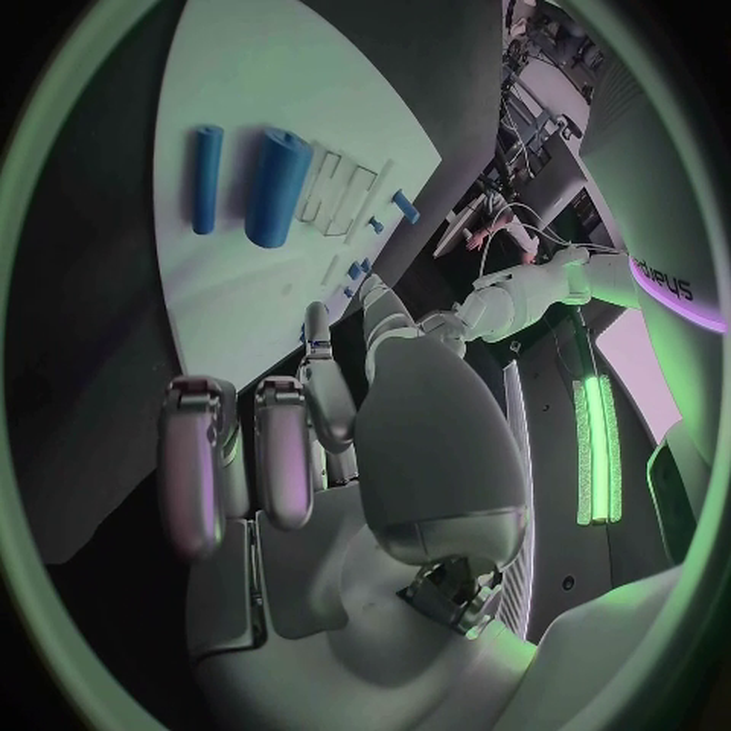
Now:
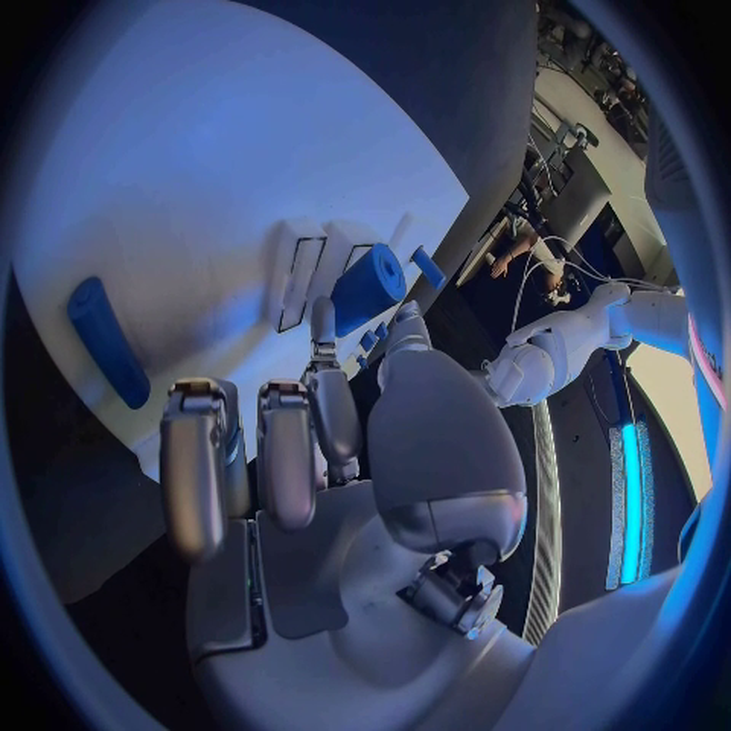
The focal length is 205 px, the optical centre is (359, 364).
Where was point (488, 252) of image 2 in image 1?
[464, 227]
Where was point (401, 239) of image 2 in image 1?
[384, 179]
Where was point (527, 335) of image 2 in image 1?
[491, 280]
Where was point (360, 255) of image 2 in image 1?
[360, 176]
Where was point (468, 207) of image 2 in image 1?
[440, 169]
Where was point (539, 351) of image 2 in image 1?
[501, 290]
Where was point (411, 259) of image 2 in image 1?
[393, 200]
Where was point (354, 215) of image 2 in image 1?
[355, 150]
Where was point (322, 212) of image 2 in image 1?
[337, 142]
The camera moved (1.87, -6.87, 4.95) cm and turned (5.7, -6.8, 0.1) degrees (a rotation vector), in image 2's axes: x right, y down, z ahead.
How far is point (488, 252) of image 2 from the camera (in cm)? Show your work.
Same point in image 1: (464, 227)
Lens distortion: too large to triangulate
Depth by eye ~ 156.6 cm
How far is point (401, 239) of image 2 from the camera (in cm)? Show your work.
Same point in image 1: (384, 179)
Lens distortion: too large to triangulate
Depth by eye ~ 18.3 cm
